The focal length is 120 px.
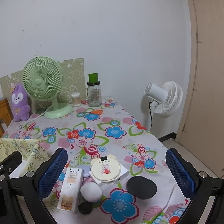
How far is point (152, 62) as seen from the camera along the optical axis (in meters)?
0.838

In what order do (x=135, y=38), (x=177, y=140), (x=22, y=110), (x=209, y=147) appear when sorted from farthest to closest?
(x=177, y=140) > (x=209, y=147) > (x=135, y=38) > (x=22, y=110)

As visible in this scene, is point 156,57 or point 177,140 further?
point 177,140

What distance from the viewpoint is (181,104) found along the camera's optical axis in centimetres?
115.7

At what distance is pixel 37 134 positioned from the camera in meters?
0.442

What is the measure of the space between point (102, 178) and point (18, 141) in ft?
0.878

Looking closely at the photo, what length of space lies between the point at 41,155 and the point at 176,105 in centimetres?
77.1

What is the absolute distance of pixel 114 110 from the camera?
2.021ft

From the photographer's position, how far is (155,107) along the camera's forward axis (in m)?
0.825

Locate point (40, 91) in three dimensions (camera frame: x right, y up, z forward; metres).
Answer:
(-0.329, 0.095, 0.461)

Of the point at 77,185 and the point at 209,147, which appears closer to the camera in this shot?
the point at 77,185

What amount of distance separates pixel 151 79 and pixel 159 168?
2.535ft

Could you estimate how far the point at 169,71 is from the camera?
93.1 centimetres

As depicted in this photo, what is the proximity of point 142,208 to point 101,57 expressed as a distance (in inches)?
30.39

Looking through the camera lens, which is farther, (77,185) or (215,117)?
(215,117)

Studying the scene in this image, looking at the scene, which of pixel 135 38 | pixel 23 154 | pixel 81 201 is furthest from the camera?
pixel 135 38

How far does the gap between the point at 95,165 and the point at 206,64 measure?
47.28 inches

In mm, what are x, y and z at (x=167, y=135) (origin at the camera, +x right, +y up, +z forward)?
(700, -302, 1355)

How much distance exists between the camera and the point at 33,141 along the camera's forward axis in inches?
10.44

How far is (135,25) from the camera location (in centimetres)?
66.0

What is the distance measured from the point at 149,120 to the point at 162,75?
44.2 centimetres

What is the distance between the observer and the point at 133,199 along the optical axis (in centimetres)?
21.2

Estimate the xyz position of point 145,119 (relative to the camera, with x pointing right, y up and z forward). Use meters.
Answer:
(0.315, -0.064, 1.064)
